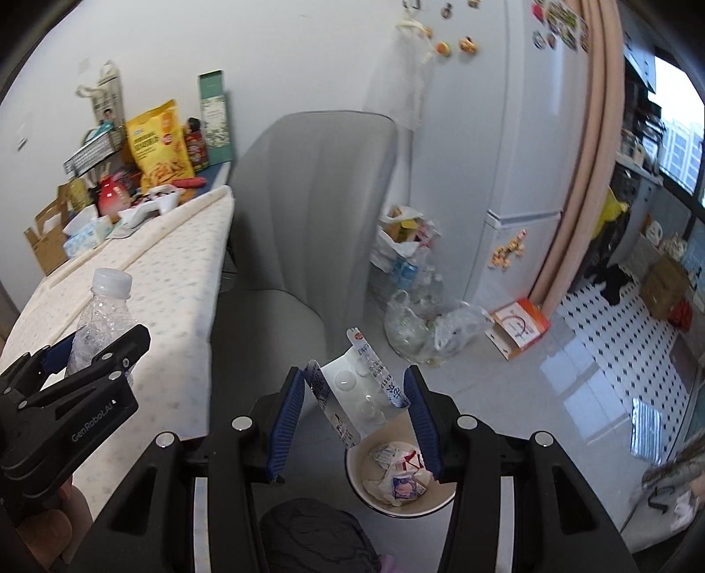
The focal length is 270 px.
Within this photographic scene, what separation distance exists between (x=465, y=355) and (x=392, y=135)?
0.948 metres

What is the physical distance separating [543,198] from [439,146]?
1.384 feet

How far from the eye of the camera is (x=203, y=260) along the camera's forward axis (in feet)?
1.166

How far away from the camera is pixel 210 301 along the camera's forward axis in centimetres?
31.5

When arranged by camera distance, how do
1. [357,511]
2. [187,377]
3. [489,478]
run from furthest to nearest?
[357,511]
[187,377]
[489,478]

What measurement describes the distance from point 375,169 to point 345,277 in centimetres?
17.0

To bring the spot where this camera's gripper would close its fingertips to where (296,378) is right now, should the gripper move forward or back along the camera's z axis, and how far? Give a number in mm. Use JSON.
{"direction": "back", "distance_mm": 25}

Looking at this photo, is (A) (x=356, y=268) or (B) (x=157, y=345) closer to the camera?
(B) (x=157, y=345)

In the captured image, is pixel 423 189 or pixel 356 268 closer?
pixel 356 268

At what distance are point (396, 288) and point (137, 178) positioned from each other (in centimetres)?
108.3

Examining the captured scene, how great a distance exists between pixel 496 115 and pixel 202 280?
0.819 metres

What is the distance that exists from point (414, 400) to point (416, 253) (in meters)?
0.964

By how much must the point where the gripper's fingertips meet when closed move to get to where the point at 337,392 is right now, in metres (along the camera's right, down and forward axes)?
(-0.008, 0.003, -0.015)

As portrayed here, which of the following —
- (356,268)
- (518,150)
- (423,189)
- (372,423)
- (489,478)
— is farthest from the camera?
(423,189)

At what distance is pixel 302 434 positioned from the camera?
33.60 inches

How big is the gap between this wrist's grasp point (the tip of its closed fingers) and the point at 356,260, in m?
0.277

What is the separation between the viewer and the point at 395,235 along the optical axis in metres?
1.111

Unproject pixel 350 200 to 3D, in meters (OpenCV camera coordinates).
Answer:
(-0.002, -0.154, 0.389)

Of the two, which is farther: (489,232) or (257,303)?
(489,232)

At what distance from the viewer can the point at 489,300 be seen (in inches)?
39.53

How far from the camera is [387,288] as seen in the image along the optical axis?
44.76 inches

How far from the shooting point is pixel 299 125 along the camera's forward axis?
1.680 feet

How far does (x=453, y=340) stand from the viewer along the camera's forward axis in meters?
0.916

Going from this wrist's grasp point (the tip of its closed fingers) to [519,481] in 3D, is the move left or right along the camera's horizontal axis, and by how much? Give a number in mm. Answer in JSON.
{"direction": "right", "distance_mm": 50}

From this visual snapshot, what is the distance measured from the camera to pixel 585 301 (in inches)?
48.91

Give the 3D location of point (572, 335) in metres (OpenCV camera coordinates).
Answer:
(1.169, 0.173, 1.082)

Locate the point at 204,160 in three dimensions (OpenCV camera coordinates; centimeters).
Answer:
(-50.9, -49.1, 74.0)
